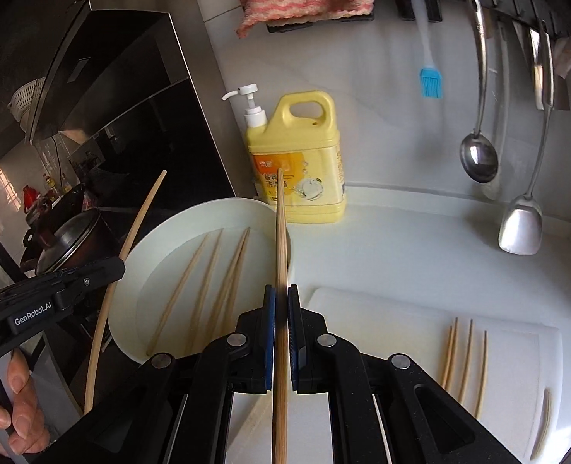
Measured point to point, the surface at (351, 44) and the surface at (188, 143) are 0.33 m apart.
Looking through the camera, the surface at (110, 107) is about 0.40 m away.
The nearer to the camera, of the surface at (191, 174) and the surface at (174, 117), is the surface at (174, 117).
Measured from the camera, the surface at (306, 336) is 0.08 m away.
The real-world distance between the surface at (306, 336) and the surface at (191, 174) is approximately 0.45 m.
Along the optical axis, the surface at (258, 225) is offset behind the surface at (351, 44) by 0.13 m.
The surface at (258, 225) and the surface at (174, 117) are 0.25 m apart.
The surface at (188, 143) has a depth from the camera of 0.40 m.
